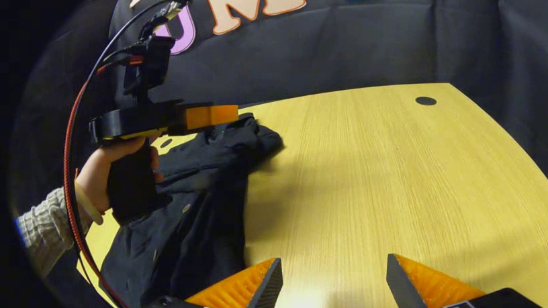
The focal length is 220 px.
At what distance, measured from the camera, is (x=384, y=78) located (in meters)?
0.668

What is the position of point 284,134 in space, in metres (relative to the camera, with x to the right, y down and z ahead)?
(0.023, -0.052, 0.516)

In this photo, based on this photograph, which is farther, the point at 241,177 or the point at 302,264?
the point at 241,177

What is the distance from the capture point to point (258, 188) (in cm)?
37.9

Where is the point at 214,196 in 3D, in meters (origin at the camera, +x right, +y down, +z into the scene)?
(-0.109, 0.082, 0.380)

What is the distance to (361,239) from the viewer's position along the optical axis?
0.741 ft

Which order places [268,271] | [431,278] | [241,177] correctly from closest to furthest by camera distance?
[431,278] → [268,271] → [241,177]

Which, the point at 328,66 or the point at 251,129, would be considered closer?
the point at 251,129

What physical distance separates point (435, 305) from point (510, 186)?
307 millimetres

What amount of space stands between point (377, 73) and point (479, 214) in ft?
2.119

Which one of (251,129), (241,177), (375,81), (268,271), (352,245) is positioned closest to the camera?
(268,271)

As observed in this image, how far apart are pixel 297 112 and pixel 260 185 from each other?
305 mm

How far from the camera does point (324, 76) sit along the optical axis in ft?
2.438

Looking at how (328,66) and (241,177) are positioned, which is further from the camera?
(328,66)

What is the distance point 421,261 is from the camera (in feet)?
0.558

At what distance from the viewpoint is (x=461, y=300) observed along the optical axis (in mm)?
49

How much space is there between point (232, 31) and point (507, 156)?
939 millimetres

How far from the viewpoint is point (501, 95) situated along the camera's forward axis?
1.608 feet

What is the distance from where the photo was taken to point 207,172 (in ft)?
1.383

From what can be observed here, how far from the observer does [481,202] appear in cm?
18.9

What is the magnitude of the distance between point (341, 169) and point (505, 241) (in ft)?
0.921

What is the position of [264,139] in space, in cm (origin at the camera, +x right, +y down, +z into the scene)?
(-1.9, -3.6, 46.2)
